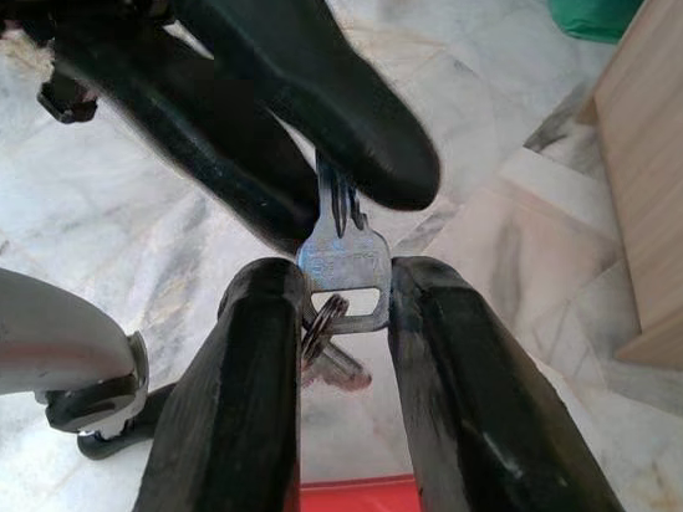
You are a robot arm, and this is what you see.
The distance from the surface at <325, 218> to the surface at <335, 121> is one inch.
As for the surface at <71, 163> and the surface at <646, 22>, the farther away is the surface at <71, 163>.
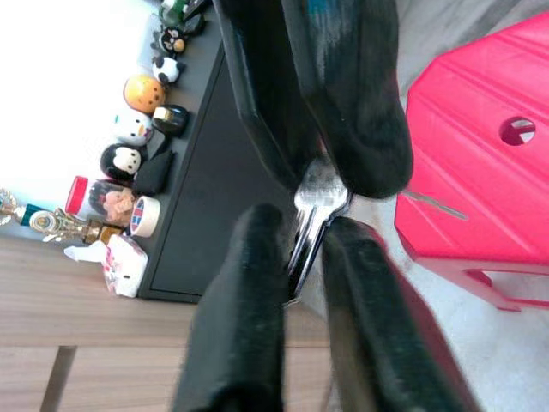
The distance from the surface at <84, 272> to the surface at <280, 150> is thirty-four inches.
As for the surface at <123, 75> and the surface at <306, 92>, the farther away is the surface at <123, 75>.
